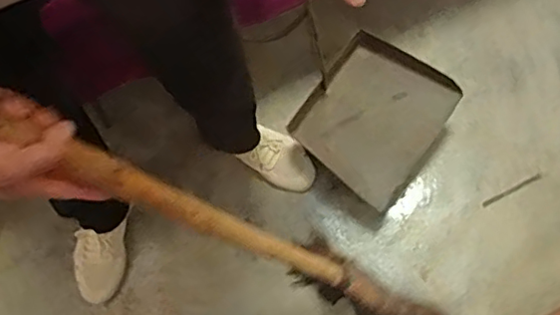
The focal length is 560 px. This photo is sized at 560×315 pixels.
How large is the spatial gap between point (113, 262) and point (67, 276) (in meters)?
0.107

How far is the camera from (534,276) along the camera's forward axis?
105.5 centimetres

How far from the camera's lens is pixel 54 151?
450 millimetres

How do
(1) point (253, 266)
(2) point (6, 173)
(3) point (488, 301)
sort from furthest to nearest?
(1) point (253, 266) > (3) point (488, 301) > (2) point (6, 173)

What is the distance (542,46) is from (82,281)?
3.650 feet

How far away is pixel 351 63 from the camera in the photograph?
3.599ft

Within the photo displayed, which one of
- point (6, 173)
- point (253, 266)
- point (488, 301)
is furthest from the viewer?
point (253, 266)

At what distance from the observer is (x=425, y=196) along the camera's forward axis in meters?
1.167

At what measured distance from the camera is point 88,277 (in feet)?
3.978

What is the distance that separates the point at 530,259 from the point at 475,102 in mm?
364

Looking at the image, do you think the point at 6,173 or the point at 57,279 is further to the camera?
the point at 57,279

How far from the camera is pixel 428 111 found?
3.469ft

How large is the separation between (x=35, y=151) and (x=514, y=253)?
3.079ft

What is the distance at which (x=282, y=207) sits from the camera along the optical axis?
121.9 centimetres

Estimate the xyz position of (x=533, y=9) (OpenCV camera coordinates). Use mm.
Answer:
(589, -346, 1224)

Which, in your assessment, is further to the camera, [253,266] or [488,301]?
[253,266]

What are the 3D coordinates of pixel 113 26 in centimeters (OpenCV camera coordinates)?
(-20.3, -16.4, 74.7)

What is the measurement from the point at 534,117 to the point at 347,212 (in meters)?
0.470

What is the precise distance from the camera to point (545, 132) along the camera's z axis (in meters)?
1.160

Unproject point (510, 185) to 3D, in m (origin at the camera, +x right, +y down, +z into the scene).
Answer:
(0.496, 0.062, 1.139)

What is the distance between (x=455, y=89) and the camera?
105.3 cm

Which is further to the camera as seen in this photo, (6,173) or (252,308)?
(252,308)

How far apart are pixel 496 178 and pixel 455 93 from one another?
0.231 metres
